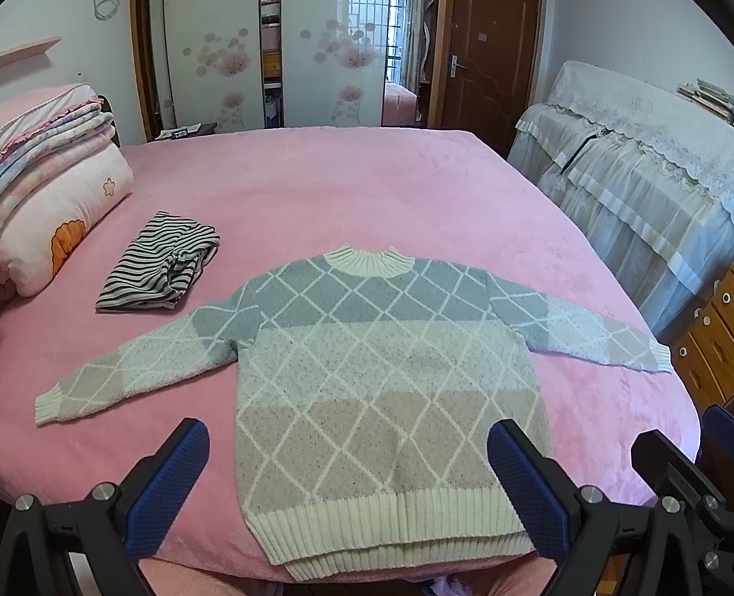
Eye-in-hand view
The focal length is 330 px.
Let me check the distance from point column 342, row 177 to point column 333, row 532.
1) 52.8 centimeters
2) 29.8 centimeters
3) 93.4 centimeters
3
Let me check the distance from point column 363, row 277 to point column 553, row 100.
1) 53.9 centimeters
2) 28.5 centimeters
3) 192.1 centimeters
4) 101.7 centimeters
3
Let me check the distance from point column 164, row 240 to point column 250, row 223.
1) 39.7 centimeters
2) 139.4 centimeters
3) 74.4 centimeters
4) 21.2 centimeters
4
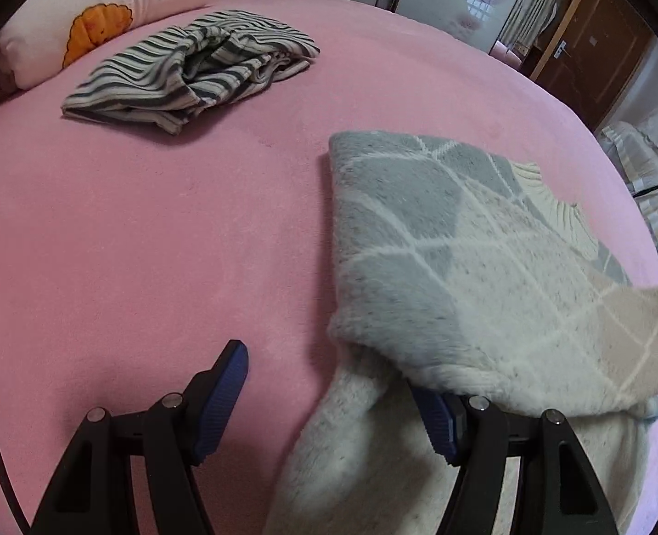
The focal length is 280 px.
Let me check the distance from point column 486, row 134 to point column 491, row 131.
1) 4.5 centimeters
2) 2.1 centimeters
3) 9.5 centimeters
2
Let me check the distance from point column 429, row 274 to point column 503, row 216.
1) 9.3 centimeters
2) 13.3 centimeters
1
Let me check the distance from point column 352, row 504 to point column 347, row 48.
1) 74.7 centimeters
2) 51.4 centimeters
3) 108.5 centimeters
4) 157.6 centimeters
2
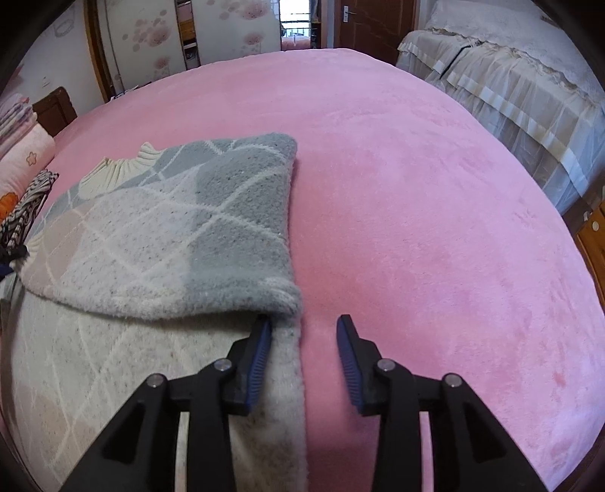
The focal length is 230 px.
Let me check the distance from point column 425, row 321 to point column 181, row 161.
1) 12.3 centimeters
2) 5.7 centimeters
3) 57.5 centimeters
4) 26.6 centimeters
4
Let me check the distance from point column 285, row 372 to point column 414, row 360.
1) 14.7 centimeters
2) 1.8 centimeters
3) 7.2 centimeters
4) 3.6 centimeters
3
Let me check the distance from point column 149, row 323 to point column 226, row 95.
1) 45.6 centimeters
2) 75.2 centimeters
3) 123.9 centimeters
1
